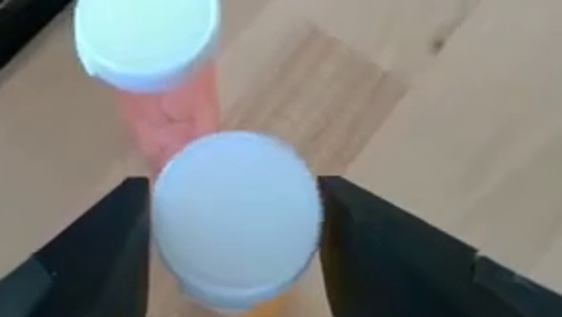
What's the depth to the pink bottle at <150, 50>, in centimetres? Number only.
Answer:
10.5
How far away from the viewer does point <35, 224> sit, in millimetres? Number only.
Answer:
154
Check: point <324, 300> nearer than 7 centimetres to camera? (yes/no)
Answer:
no
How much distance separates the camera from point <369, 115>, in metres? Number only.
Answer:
0.169
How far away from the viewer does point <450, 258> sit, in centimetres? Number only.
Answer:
8.0
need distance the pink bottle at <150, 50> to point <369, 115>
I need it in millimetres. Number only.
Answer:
78
